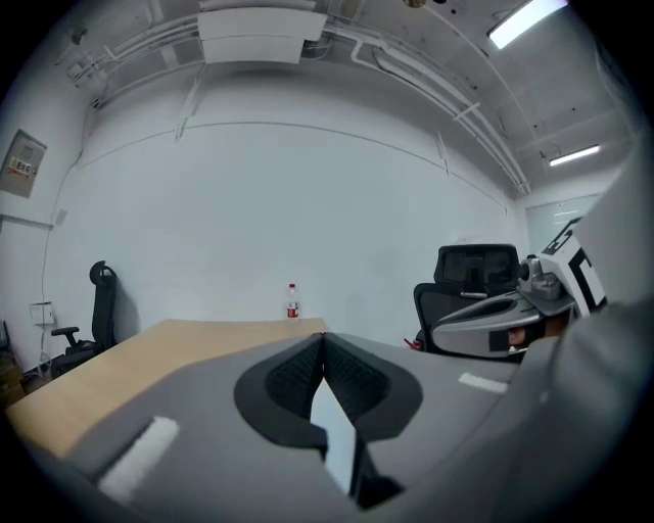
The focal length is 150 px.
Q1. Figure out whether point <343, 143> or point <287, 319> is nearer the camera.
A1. point <287, 319>

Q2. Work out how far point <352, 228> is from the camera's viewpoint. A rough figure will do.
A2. about 104 centimeters

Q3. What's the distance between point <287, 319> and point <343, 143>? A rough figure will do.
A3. about 136 centimeters

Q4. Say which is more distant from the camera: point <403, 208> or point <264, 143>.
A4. point <403, 208>

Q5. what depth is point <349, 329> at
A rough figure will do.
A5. about 100 centimeters

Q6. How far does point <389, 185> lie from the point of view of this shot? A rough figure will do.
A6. about 115 centimeters

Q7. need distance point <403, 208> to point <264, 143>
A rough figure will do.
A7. about 118 centimeters

